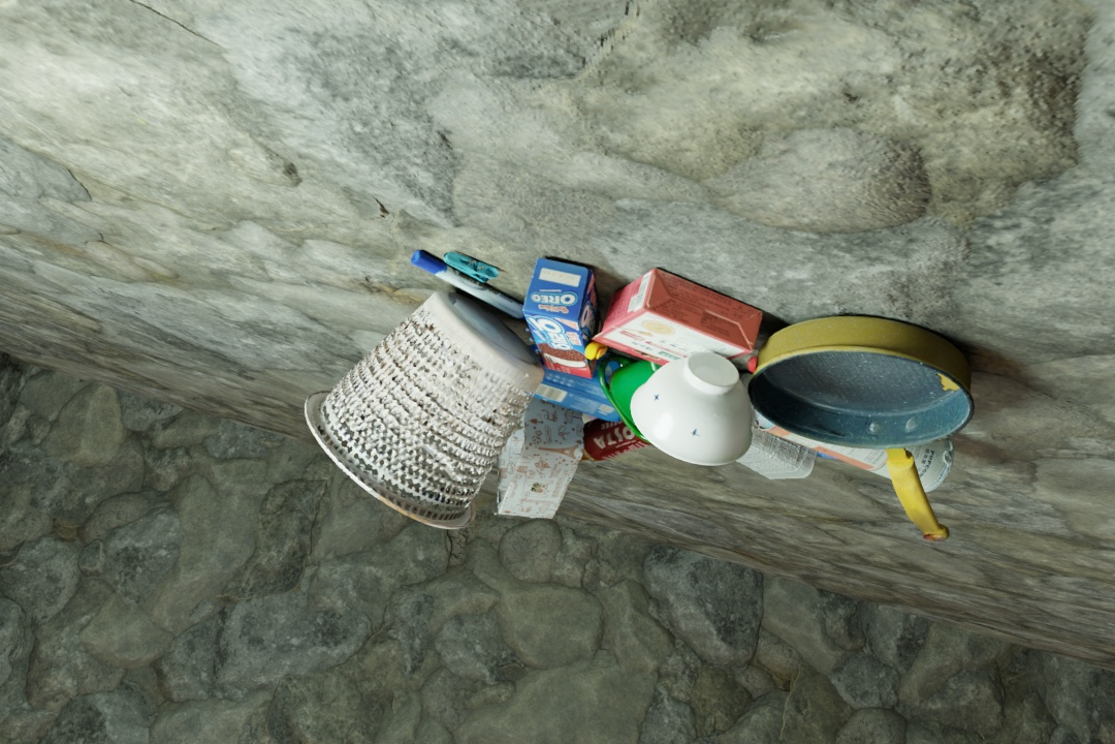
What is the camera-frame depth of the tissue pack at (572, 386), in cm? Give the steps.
Opposite edges: (536, 389), (620, 417)
Physical span parallel to the image plane: about 10.6 cm
Span in the image = sqrt((620 - 536)^2 + (417 - 389)^2) = 89 px
Focal length: about 950 px
Depth = focal length * physical span / span in the image = 950 * 10.6 / 89 = 113.1 cm
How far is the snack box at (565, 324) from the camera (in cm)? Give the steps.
Opposite edges: (560, 260), (560, 372)
Physical span parallel to the image plane: about 11.3 cm
Span in the image = 372 - 260 = 112 px
Depth = focal length * physical span / span in the image = 950 * 11.3 / 112 = 95.8 cm
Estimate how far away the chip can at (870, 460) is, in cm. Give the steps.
Opposite edges: (759, 426), (953, 453)
Physical span parallel to the image plane: about 21.2 cm
Span in the image = sqrt((953 - 759)^2 + (453 - 426)^2) = 196 px
Depth = focal length * physical span / span in the image = 950 * 21.2 / 196 = 102.8 cm
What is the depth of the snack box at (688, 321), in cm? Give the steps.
Opposite edges: (611, 297), (753, 353)
Physical span parallel to the image plane: about 14.3 cm
Span in the image = sqrt((753 - 611)^2 + (353 - 297)^2) = 153 px
Depth = focal length * physical span / span in the image = 950 * 14.3 / 153 = 88.8 cm
